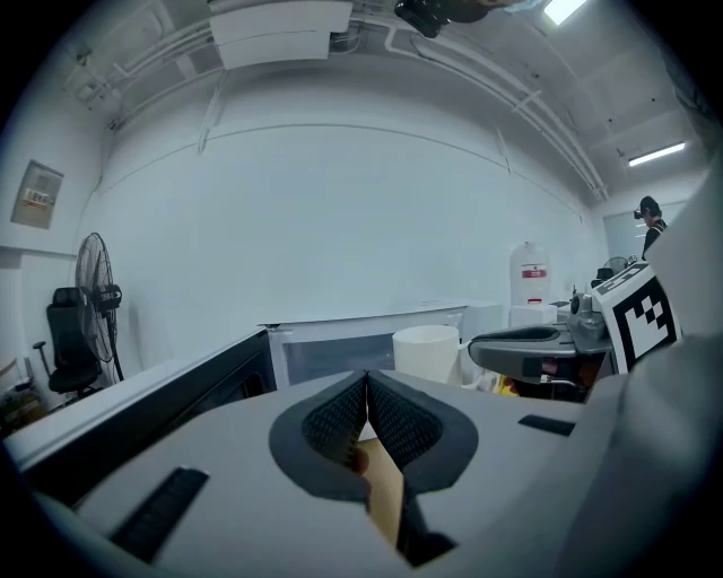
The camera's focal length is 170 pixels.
For my depth test, please say which of pixel <414, 290> and the cup seen at <427, 352> is the farther object. Answer in a sentence. Of pixel <414, 290> and the cup seen at <427, 352>, the one with the larger depth is pixel <414, 290>.
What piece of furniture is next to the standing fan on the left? Chair
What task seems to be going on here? A gripper seems to be handling items on a work surface.
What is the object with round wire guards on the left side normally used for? It is a fan, normally used to blow air and cool people or a room.
